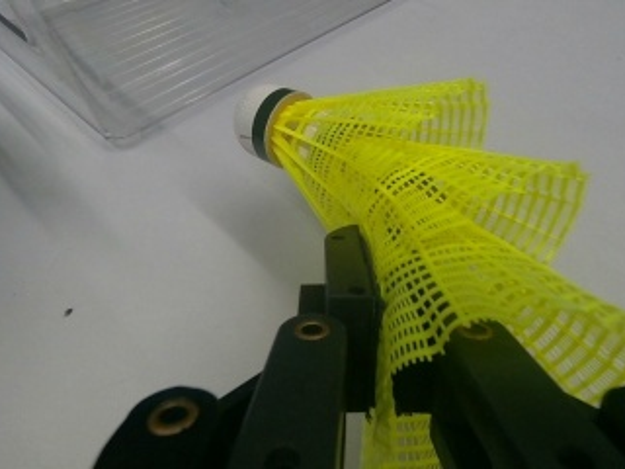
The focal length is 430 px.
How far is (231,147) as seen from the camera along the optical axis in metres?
0.198

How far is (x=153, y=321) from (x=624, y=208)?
187 millimetres

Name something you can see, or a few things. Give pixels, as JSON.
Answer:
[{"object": "clear bin", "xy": [145, 49]}, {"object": "shuttlecock", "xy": [428, 167]}]

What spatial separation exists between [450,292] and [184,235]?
0.117m

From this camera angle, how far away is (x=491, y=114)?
20.8 cm

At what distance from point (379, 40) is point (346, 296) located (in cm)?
22.7

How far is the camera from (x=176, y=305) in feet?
0.482

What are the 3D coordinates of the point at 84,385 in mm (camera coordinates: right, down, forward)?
(-69, 46, 131)

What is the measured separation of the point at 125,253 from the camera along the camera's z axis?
0.532ft

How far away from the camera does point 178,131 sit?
0.207m

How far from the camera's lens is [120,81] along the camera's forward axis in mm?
234

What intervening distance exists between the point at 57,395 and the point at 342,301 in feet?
0.341

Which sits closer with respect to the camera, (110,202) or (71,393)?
(71,393)

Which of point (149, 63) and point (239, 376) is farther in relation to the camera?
point (149, 63)

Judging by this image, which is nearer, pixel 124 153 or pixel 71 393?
pixel 71 393

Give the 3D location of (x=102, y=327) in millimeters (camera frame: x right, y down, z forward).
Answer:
(-69, 31, 143)

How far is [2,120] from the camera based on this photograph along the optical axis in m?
0.216

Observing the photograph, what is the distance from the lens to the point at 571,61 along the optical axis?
23.8cm
